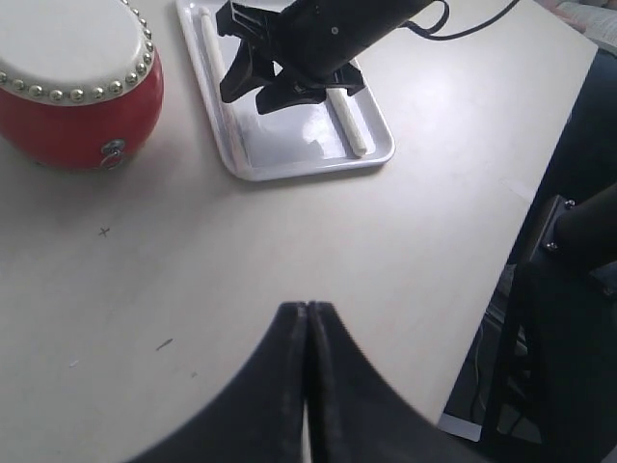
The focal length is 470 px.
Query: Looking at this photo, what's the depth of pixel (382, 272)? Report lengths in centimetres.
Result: About 45.0 cm
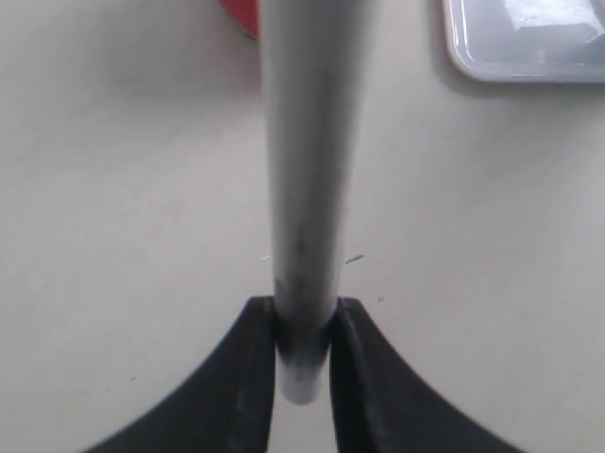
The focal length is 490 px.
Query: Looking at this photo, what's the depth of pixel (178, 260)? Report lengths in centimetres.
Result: About 33.6 cm
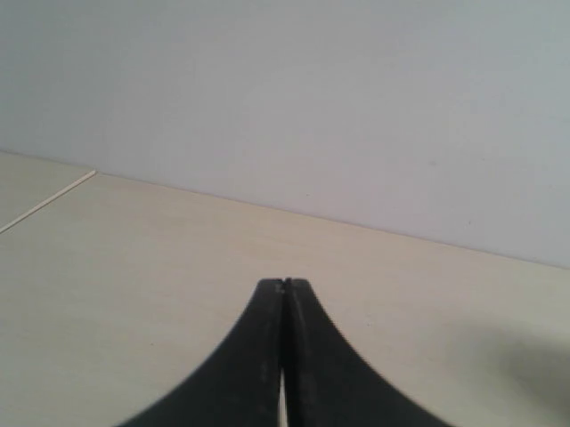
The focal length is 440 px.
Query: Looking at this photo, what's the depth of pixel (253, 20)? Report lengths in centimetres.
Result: About 57.1 cm
